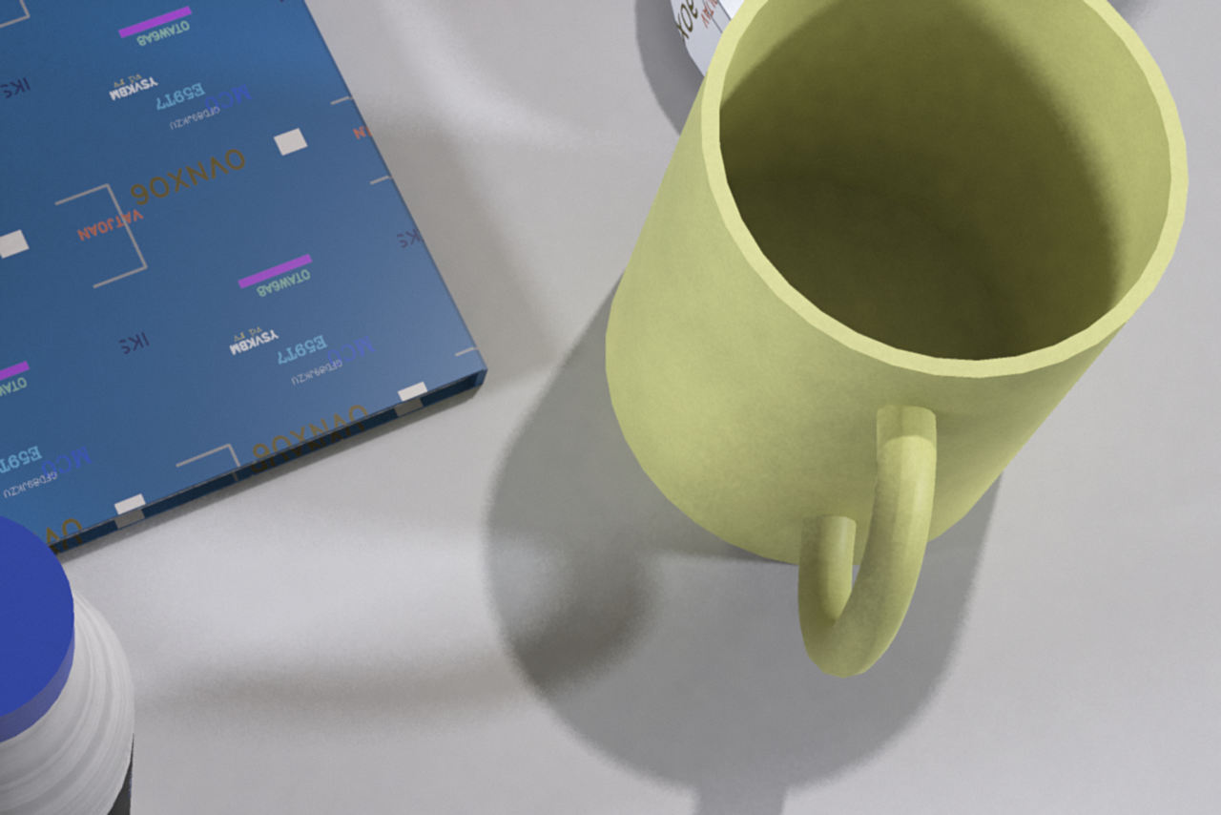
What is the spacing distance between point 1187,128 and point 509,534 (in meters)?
0.175

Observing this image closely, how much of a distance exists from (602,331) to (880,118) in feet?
0.227

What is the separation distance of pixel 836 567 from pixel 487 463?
0.241 feet

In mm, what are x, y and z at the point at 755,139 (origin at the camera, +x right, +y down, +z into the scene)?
(28, -52, 580)

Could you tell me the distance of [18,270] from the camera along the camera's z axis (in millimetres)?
566

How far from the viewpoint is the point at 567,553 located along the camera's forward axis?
0.573m

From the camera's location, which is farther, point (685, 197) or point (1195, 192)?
point (1195, 192)

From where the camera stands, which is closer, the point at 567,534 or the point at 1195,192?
the point at 567,534

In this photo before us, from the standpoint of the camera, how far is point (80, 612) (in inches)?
16.99

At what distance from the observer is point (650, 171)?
0.605 meters

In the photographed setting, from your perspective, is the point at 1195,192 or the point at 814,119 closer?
the point at 814,119

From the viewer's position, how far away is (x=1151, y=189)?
0.517 metres

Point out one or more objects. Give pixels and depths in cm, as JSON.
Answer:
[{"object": "mug", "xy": [905, 240], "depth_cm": 60.5}]

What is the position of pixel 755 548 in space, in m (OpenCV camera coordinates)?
(0.028, 0.027, 0.576)

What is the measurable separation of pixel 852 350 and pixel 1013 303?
0.115 m

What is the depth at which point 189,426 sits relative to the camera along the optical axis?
56.0cm

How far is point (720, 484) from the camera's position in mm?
558

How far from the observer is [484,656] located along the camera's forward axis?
563mm
